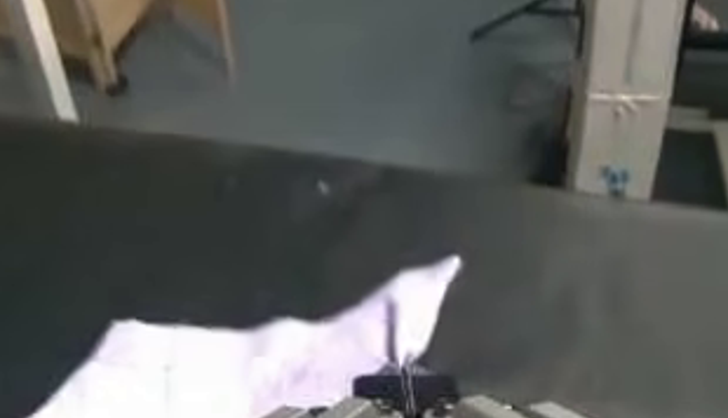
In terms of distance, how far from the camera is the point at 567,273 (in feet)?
1.092

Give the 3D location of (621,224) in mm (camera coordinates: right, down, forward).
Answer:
(118, 7, 355)

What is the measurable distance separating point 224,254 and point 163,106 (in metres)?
1.781

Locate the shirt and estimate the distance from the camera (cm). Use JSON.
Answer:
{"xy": [151, 402], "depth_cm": 28.8}

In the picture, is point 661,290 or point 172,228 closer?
point 661,290

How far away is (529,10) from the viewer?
2.180 m

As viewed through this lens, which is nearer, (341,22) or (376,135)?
(376,135)

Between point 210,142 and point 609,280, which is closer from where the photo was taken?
point 609,280

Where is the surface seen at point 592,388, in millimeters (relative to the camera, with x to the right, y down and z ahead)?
(85, 66, 286)

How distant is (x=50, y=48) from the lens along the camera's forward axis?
45.97 inches

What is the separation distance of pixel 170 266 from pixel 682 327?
220mm

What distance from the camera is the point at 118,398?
288 mm

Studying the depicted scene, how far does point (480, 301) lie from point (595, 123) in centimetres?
85.0

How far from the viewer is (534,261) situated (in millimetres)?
339

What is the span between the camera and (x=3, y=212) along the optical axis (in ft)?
1.277

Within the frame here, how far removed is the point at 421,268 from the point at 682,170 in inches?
58.95

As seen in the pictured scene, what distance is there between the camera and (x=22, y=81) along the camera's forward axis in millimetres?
2131

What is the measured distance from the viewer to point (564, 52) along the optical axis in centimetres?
215.4
